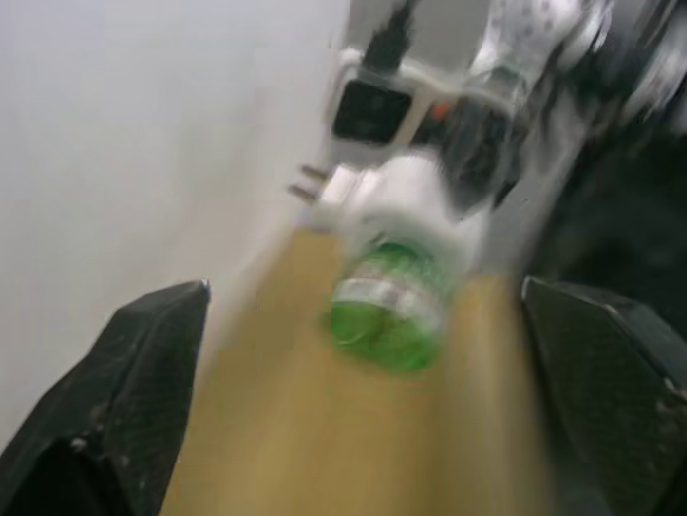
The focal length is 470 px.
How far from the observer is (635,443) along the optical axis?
0.068m

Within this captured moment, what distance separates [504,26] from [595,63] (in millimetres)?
73

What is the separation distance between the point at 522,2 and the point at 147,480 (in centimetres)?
33.3

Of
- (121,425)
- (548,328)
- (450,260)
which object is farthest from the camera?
(450,260)

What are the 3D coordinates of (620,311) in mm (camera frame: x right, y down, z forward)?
(45, 9, 77)

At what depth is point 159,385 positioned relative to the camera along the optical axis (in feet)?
0.233

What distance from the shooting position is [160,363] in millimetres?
72

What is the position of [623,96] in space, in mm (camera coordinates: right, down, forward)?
(198, -114, 331)

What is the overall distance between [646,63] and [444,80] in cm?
16.8

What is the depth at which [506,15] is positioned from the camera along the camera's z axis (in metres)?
0.299

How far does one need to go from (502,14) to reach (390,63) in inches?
4.50

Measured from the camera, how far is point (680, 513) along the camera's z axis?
6.2cm

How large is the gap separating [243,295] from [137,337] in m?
0.416

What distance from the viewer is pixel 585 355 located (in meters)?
0.080

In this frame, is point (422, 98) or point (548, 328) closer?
point (548, 328)

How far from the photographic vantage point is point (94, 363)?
0.065 metres

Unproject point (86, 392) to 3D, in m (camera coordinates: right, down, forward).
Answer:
(-0.034, 0.018, 0.061)

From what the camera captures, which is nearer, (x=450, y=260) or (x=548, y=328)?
(x=548, y=328)

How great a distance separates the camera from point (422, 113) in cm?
24.4

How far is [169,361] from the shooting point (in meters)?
0.075

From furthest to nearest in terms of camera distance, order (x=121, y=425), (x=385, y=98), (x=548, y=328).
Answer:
(x=385, y=98) > (x=548, y=328) > (x=121, y=425)
